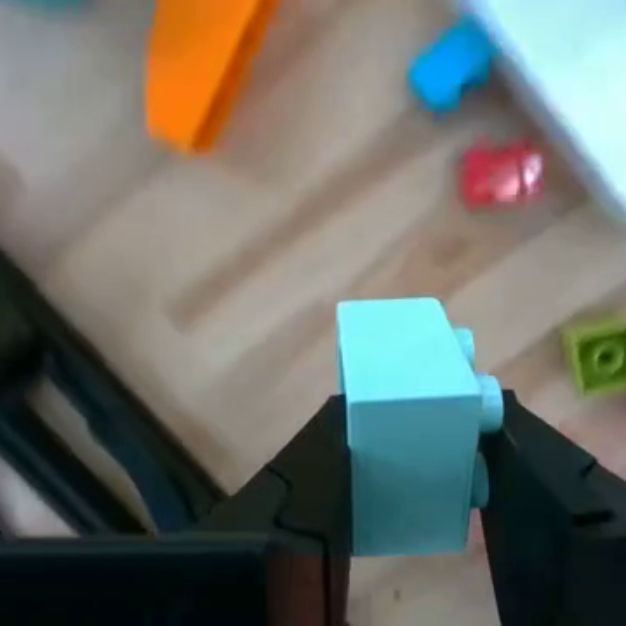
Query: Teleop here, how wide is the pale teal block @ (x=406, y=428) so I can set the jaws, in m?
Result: It's about 0.024 meters across.
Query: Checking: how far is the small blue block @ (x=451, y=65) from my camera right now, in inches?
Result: Its depth is about 9.1 inches.
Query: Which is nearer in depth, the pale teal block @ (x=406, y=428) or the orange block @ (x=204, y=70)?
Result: The pale teal block is closer.
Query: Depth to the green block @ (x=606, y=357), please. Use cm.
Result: The camera is 27.5 centimeters from the green block @ (x=606, y=357).
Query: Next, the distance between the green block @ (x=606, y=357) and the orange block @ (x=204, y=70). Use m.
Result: That's roughly 0.227 meters.
